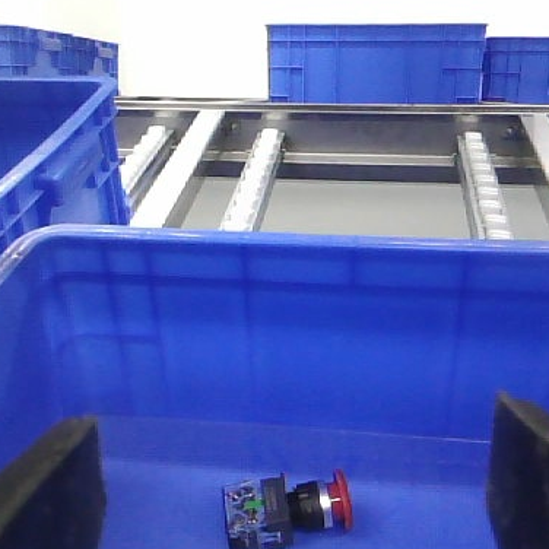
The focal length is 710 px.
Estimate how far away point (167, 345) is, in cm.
49.4
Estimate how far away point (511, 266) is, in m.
0.43
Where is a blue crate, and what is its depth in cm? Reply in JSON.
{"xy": [345, 63], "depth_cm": 133.9}
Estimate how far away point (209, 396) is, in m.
0.51
